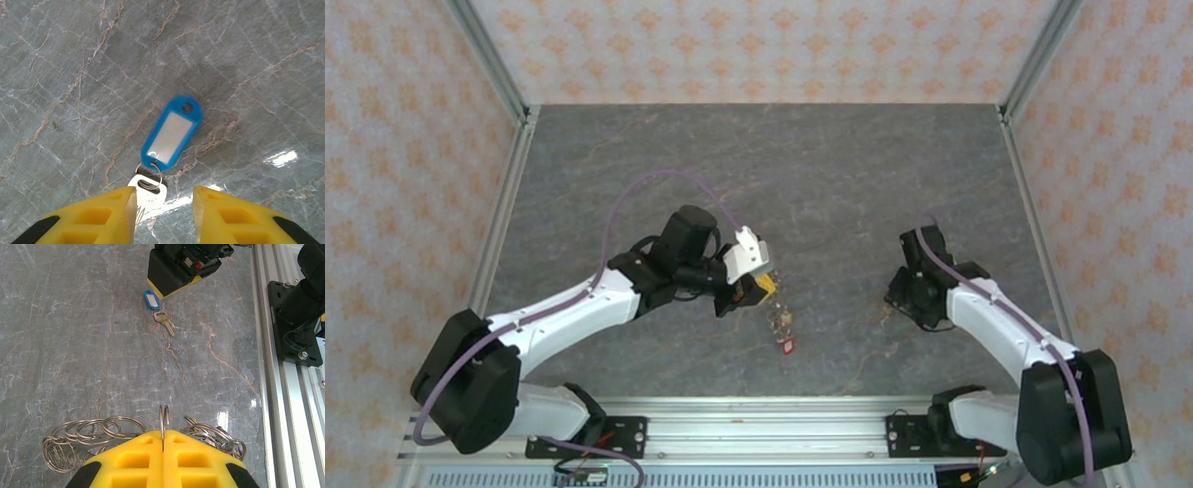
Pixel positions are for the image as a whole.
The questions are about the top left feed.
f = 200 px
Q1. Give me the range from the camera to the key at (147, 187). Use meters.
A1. 0.12 meters.

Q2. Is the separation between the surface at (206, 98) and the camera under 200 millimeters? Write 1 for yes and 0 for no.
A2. 1

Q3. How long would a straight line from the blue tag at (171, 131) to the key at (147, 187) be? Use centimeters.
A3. 4 centimeters.

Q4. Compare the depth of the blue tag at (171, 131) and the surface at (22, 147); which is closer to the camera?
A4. The blue tag at (171, 131).

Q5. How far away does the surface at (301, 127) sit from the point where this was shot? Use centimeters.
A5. 10 centimeters.

